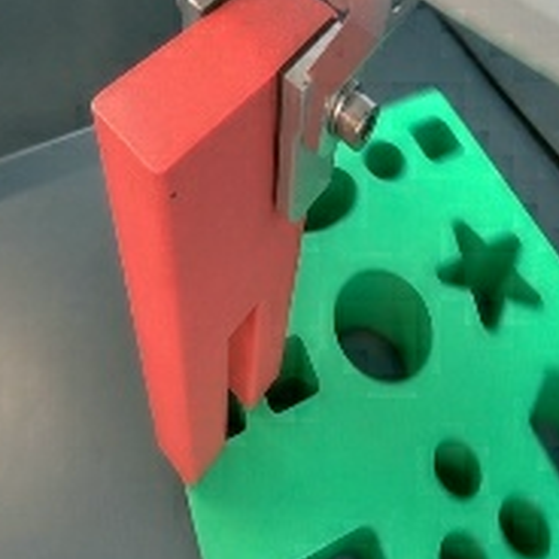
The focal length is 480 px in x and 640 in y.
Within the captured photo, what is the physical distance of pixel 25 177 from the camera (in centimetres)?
35.4

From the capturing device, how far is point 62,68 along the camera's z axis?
349mm

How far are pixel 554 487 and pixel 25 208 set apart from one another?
355 millimetres

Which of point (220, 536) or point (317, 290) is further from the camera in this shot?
point (317, 290)

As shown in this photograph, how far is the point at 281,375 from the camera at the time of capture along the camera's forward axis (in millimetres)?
274

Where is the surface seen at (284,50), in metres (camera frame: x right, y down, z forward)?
(0.001, -0.042, 0.114)

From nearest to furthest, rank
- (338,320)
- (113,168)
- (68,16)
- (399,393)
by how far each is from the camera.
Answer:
(113,168) → (399,393) → (338,320) → (68,16)

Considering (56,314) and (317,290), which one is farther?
(56,314)

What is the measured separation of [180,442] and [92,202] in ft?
0.691

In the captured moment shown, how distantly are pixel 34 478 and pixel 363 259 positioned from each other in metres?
0.211

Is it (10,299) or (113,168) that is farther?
(10,299)

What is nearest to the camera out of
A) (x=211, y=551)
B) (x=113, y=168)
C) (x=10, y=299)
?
(x=113, y=168)

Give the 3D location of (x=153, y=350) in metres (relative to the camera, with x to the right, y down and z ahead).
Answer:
(-0.041, 0.017, 0.152)

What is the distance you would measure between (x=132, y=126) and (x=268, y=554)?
16.2cm

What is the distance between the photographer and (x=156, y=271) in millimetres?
121

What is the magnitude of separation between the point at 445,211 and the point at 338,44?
20.6cm

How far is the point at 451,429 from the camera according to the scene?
0.240m

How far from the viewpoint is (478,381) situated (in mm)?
251

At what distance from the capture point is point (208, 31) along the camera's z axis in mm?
115

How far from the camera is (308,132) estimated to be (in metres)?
0.117

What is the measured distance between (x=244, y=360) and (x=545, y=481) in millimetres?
148

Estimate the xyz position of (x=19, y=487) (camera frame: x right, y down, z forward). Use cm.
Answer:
(-14.8, 8.9, 26.0)

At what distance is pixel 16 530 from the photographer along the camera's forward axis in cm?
25.1
